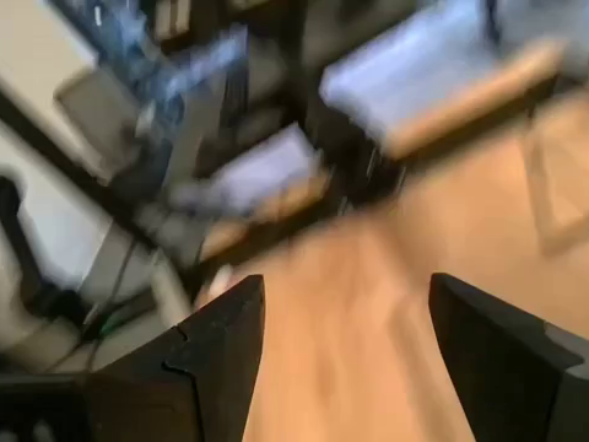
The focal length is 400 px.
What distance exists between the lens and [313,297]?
0.569 metres

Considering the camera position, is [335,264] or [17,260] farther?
[17,260]

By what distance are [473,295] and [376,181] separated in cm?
56.6

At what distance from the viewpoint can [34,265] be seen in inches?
27.93

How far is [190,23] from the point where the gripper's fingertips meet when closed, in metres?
0.268

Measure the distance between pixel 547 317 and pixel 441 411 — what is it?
142 millimetres

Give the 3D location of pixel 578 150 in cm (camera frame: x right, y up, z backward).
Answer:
(37.9, 9.4, -50.7)

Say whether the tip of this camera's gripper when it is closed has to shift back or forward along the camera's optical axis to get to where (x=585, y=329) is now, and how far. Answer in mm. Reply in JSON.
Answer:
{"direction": "forward", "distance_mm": 248}

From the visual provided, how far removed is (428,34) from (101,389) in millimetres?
3544

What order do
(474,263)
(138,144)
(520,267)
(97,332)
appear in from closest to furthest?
(520,267) → (474,263) → (97,332) → (138,144)

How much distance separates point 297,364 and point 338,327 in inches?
2.70

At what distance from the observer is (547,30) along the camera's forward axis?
2265 mm

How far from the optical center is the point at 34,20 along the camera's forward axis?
288.1 centimetres

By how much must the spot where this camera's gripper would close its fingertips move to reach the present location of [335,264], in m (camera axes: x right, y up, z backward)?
(0.046, -0.046, -0.485)

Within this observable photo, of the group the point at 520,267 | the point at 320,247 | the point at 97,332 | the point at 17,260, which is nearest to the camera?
the point at 520,267

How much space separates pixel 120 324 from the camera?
766 millimetres

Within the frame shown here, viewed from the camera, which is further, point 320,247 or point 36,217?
point 36,217

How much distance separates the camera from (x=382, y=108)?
2639mm

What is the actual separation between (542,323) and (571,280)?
15.89 inches

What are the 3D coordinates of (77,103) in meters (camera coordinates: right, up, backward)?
(-1.273, 0.691, -2.407)

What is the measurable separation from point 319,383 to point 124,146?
242.4 cm

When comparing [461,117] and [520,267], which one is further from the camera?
[461,117]

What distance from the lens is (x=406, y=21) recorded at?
2.814ft

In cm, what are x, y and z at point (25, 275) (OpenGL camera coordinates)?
(-46.2, -9.4, -70.5)

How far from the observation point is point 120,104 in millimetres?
2487

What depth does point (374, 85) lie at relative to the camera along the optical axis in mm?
2936

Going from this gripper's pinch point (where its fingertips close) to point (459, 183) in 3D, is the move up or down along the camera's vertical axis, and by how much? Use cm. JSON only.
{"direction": "up", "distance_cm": 7.4}
